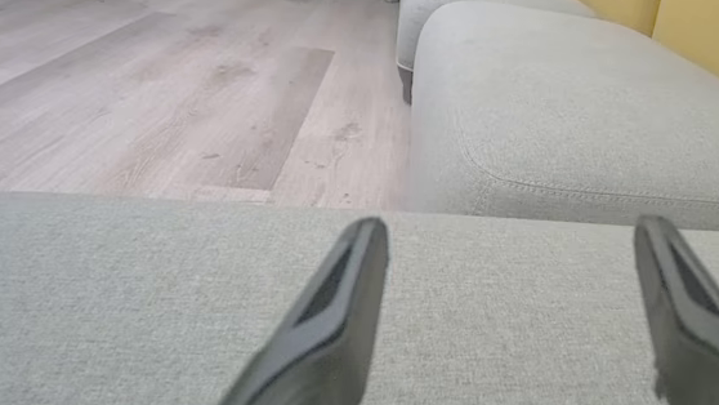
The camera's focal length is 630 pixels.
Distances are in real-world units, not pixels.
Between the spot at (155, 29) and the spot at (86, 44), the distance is 30.2 cm.
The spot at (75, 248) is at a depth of 37.2 cm.
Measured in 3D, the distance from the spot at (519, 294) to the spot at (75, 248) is 23.7 cm.
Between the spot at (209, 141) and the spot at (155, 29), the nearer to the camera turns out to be the spot at (209, 141).
